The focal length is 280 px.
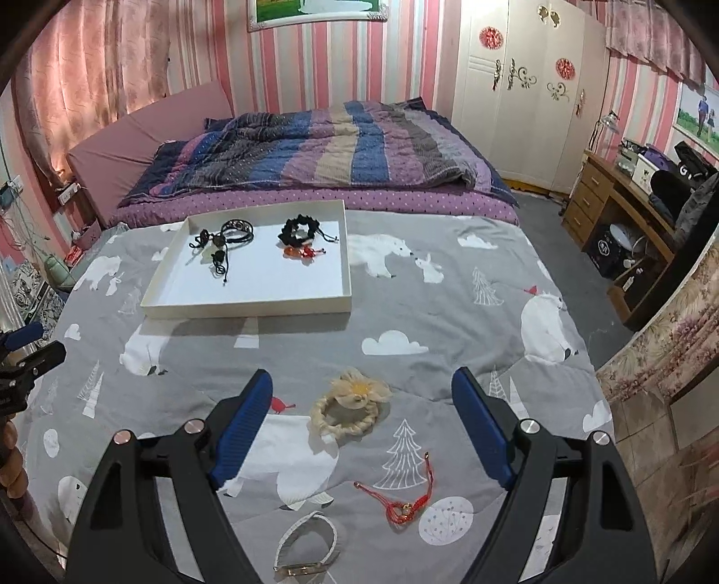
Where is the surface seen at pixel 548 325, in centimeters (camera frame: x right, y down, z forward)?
(28.8, 4.8, 35.2)

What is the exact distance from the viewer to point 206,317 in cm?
35.7

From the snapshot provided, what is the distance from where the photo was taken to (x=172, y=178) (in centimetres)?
125.2

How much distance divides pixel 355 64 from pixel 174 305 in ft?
9.276

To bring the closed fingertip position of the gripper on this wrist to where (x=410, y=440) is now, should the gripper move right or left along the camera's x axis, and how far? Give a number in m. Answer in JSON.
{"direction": "right", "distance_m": 0.052}

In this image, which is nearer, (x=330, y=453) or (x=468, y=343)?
(x=330, y=453)

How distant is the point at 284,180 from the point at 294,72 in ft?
6.510

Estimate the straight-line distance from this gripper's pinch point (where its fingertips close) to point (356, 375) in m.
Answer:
0.187

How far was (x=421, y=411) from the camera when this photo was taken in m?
0.286

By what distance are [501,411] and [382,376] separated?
241 mm

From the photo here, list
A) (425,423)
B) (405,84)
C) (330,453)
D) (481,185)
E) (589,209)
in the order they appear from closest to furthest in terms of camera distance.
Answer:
(330,453) < (425,423) < (481,185) < (589,209) < (405,84)

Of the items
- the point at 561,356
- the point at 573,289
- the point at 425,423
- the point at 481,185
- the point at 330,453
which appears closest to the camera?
the point at 330,453

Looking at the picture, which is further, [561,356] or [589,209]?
[589,209]

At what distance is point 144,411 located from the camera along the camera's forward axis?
25.8 cm

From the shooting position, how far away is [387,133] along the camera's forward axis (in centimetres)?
152.1

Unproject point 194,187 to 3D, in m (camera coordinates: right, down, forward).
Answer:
(-0.850, -0.550, 1.156)

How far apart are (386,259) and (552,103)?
2.638 meters

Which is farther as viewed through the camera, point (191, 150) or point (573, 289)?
point (573, 289)

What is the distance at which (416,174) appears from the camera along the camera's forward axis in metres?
1.108

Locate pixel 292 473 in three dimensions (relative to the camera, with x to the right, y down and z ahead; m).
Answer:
(-0.070, 0.184, 0.237)

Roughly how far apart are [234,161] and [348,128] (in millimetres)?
744

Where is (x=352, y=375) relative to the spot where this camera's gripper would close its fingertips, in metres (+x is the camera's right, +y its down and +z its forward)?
(-0.009, 0.055, 0.176)

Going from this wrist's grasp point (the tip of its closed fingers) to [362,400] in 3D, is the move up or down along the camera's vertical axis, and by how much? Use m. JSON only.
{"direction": "down", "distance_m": 0.074}

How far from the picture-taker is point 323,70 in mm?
2053

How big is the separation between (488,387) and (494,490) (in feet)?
0.426

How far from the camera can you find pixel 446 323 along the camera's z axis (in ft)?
1.191

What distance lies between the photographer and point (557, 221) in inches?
78.02
